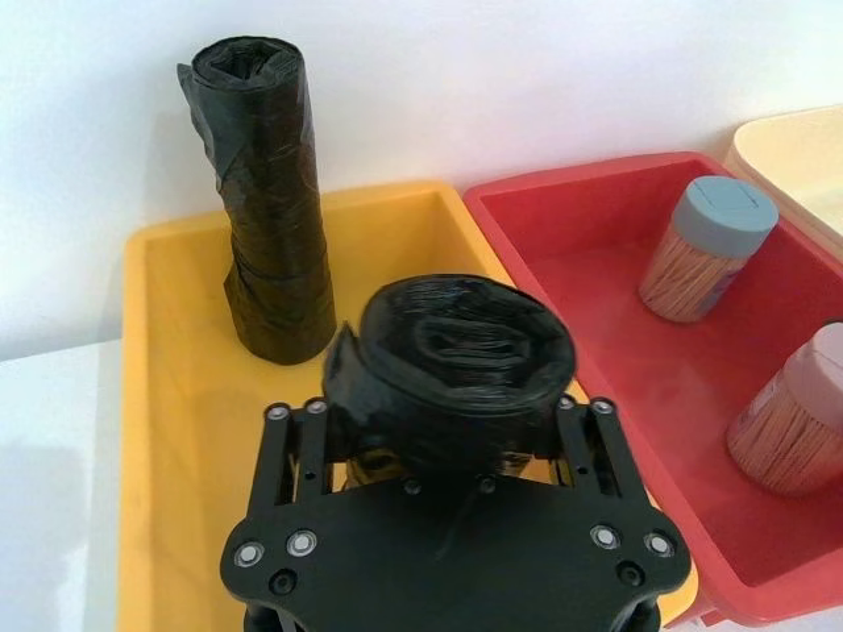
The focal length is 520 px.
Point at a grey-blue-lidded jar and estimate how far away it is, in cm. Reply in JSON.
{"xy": [725, 217], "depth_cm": 29.3}
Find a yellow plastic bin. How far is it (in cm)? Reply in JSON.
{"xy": [198, 391], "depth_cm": 28.8}
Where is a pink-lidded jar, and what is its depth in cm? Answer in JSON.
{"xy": [785, 440], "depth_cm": 25.2}
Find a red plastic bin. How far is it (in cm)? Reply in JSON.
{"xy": [574, 231], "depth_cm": 36.9}
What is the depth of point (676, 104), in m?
0.335
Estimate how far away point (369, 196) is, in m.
0.307
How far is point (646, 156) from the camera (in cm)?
36.0
